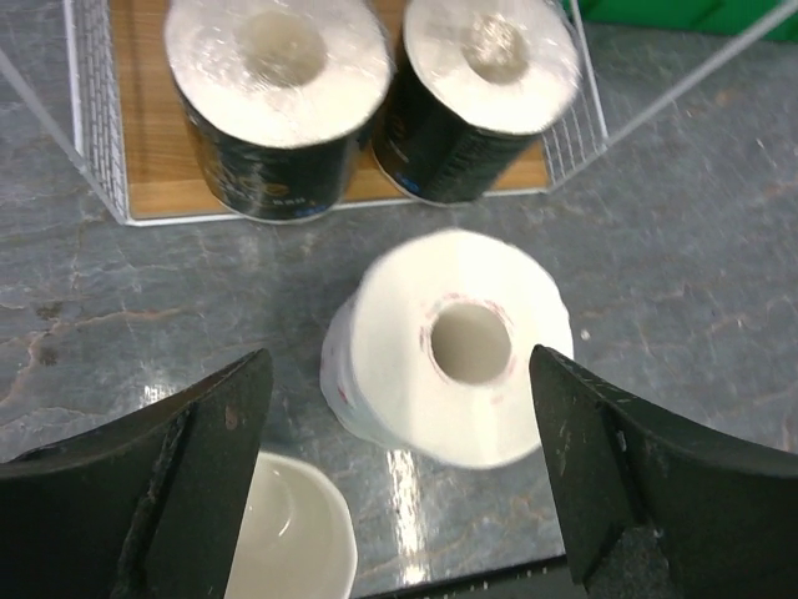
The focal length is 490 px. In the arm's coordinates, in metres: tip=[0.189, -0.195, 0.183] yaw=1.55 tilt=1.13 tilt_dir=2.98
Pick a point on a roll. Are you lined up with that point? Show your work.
Roll: pixel (428, 348)
Where the gripper would land if lowered straight down: (362, 376)
Offset right in the image ≈ 0.029 m
Offset up in the image ≈ 0.013 m
Image right, in the arm's axes = (cos(yaw), sin(yaw)) = (cos(1.55), sin(1.55)) = (0.021, 1.000)
Image up, in the arm's axes = (-sin(yaw), cos(yaw)) = (-1.000, 0.021)
Move = offset right × image right + offset up × image up = 0.029 × (0.021, 1.000) + 0.013 × (-1.000, 0.021) = (-0.012, 0.029) m
New position = tip + move = (0.189, -0.195) + (-0.012, 0.029) = (0.177, -0.166) m
Length of the move = √((-0.012)² + 0.029²) = 0.031 m
Lined up (within 0.02 m)? 0.031 ≥ 0.02, so no
